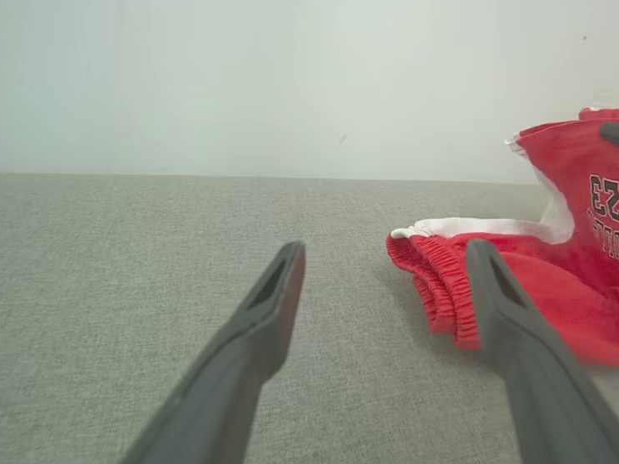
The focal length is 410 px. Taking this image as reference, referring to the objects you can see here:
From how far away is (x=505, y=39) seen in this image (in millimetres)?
591

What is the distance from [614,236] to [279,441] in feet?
0.87

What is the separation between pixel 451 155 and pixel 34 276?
592 mm

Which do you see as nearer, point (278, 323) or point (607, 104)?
point (278, 323)

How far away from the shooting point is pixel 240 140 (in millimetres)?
605

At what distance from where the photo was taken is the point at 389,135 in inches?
25.05

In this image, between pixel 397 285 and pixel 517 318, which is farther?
pixel 397 285

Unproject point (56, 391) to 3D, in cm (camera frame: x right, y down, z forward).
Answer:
(-11.9, 7.6, 21.1)

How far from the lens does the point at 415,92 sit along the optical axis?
0.61m

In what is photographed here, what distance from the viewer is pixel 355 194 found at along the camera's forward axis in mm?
435

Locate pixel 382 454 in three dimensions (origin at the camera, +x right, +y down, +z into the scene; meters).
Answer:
(0.036, 0.109, 0.191)

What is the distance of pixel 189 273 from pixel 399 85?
45.4 centimetres

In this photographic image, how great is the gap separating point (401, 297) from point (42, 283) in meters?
0.23

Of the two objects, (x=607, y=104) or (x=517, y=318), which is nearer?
(x=517, y=318)

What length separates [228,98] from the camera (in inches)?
22.67

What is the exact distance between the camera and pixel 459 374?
0.23 m

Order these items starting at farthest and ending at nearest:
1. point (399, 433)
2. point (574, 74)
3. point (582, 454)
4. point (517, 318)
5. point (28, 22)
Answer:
point (574, 74), point (28, 22), point (399, 433), point (517, 318), point (582, 454)

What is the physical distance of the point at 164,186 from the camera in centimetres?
41.8

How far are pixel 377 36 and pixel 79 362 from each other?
1.724ft

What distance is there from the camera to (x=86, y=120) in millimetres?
563

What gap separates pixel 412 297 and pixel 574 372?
22.6 centimetres

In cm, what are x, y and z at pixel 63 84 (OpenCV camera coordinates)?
(-28.9, -17.6, 53.9)

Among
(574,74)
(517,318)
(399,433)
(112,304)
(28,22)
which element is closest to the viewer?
(517,318)
